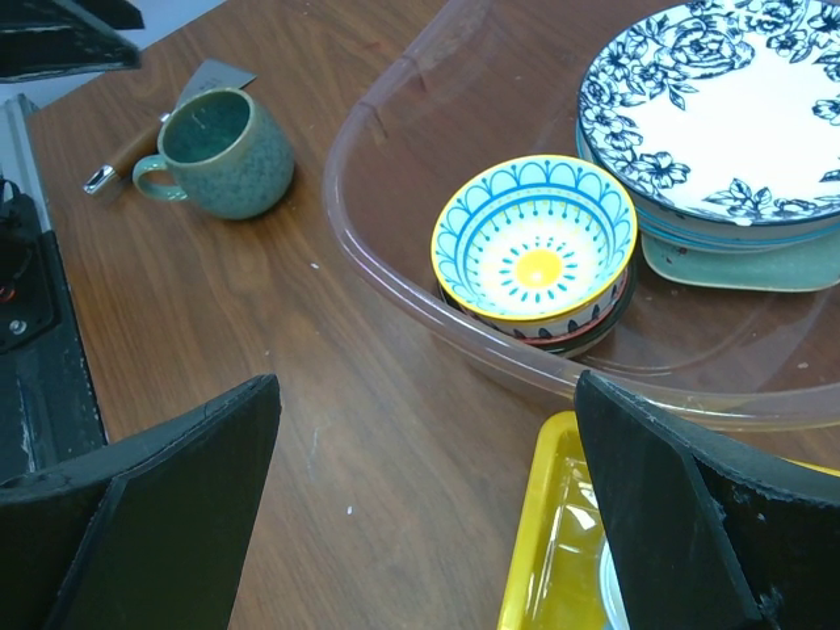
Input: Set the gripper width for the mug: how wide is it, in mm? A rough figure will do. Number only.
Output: 118
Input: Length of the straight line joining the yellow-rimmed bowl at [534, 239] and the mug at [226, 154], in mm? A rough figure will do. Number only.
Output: 264
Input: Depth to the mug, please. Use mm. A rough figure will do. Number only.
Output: 426
